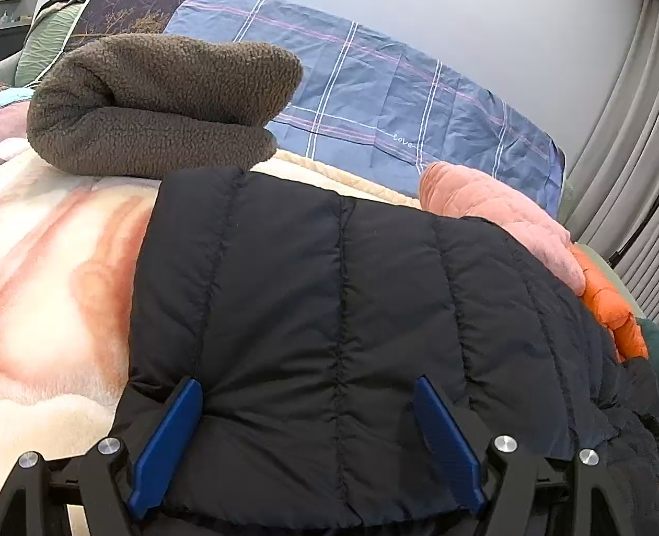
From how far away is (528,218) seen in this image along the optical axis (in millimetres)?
400

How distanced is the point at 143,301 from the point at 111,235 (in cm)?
9.9

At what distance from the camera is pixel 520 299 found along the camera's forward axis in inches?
6.49

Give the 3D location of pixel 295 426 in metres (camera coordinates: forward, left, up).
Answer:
(0.109, 0.012, -0.058)

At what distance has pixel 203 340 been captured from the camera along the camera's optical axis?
4.60 inches

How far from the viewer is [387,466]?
0.103 metres

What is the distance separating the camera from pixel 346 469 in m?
0.101

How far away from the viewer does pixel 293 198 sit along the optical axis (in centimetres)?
17.3

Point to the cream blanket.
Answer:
[1, 331]

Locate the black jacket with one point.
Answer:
(340, 320)

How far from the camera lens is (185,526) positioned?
0.256 feet

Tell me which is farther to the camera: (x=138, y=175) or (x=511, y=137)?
(x=511, y=137)

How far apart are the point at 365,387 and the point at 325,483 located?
0.135 feet

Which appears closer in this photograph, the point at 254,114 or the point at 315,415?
the point at 315,415

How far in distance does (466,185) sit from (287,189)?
388 millimetres

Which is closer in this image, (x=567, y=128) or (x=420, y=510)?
(x=420, y=510)

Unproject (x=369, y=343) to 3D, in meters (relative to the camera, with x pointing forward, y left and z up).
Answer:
(0.133, -0.017, -0.032)

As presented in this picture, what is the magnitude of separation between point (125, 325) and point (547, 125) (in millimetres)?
1648

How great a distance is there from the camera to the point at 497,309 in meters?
0.155
